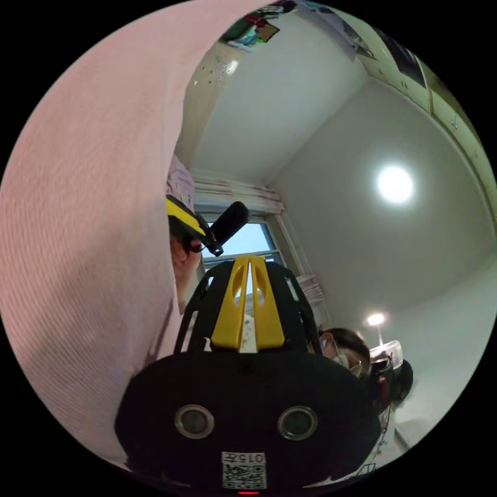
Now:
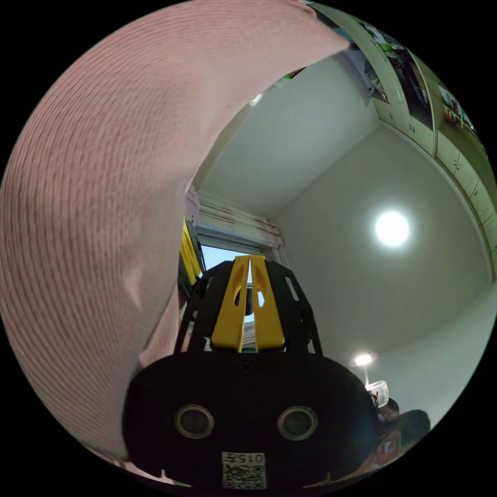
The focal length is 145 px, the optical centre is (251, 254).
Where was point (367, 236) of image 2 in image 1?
[370, 194]
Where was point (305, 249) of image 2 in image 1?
[308, 211]
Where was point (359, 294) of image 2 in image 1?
[367, 254]
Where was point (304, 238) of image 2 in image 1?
[306, 200]
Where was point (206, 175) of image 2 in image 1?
[195, 151]
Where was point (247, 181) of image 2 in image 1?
[239, 150]
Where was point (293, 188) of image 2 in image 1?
[288, 150]
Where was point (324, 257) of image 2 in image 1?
[329, 218]
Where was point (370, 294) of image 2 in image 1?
[378, 254]
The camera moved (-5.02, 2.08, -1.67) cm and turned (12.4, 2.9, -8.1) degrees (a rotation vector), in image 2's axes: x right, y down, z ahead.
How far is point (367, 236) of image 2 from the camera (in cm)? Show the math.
Same point in image 1: (370, 194)
Lens distortion: too large to triangulate
Depth by eye ≈ 221.9 cm
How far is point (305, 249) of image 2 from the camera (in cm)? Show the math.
Same point in image 1: (308, 211)
Lens distortion: small
With the camera's turn undone = (308, 211) rotated by (-12.4, -2.9, 8.1) degrees = (301, 251)
Disparity in x = 301 − 305 = -4 px, too small to triangulate
Depth by eye ≈ 349.6 cm
